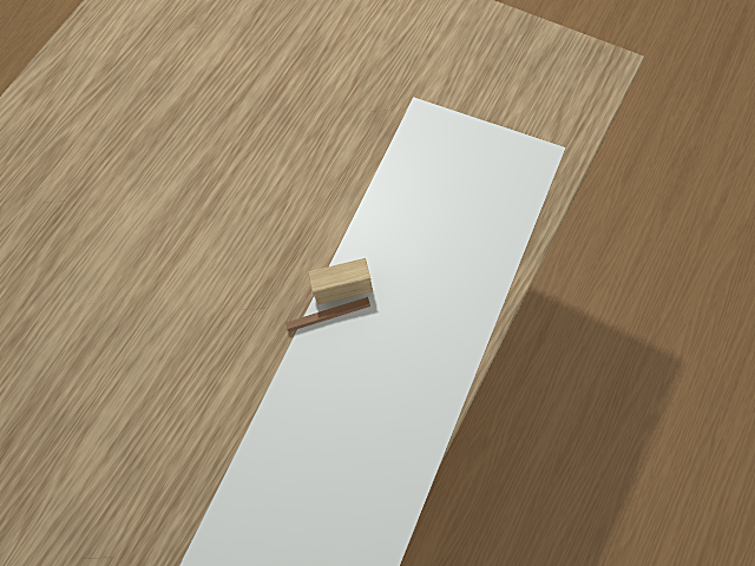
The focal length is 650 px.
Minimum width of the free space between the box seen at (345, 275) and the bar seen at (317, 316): 0.8 cm
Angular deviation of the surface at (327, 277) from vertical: 90 degrees
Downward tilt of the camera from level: 69 degrees
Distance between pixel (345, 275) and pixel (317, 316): 5.9 cm
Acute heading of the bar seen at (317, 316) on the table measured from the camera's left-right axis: 17 degrees
